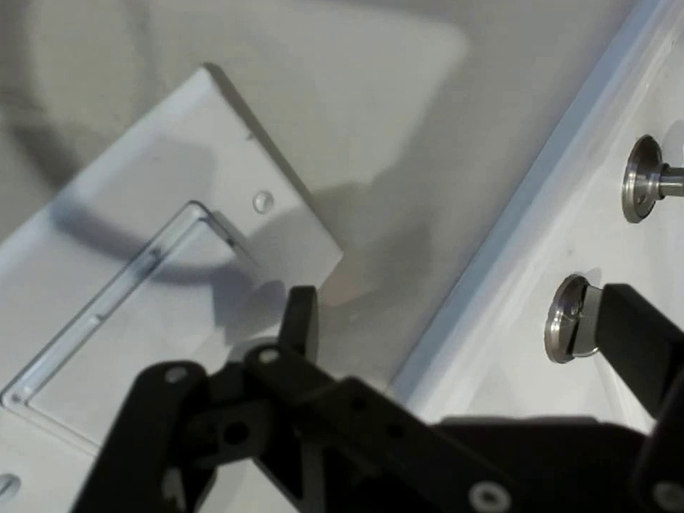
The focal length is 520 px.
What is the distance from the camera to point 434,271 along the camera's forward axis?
23.3 cm

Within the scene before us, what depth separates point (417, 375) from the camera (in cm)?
22.4

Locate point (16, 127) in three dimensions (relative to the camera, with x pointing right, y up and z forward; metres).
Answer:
(-0.073, 0.029, 0.121)

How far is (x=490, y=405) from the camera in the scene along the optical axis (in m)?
0.30

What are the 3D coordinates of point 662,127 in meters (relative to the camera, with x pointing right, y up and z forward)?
(0.266, 0.107, 0.423)

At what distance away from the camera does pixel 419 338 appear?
23.2 centimetres

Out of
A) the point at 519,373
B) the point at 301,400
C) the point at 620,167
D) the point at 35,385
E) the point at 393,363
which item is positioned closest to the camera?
the point at 301,400

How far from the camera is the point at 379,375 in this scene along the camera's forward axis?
218 mm

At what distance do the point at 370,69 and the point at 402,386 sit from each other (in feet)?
0.42

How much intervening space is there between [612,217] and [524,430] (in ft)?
1.11

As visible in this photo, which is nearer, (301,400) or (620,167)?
(301,400)

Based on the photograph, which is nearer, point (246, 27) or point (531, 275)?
point (246, 27)

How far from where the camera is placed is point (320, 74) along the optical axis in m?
0.17

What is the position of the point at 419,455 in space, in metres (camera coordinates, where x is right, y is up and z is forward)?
(0.012, -0.030, 0.079)

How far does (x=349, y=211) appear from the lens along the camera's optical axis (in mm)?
192

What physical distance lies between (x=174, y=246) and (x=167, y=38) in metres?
0.05

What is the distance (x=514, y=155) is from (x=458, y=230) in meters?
0.06

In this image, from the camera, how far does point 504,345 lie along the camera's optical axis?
29.7 cm

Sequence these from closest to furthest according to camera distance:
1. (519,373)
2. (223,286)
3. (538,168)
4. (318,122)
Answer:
(223,286), (318,122), (538,168), (519,373)

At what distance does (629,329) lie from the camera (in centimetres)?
14.0

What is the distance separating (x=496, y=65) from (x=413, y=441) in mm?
204

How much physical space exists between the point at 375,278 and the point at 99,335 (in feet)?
0.34

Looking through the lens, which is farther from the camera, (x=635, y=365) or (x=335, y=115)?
(x=335, y=115)
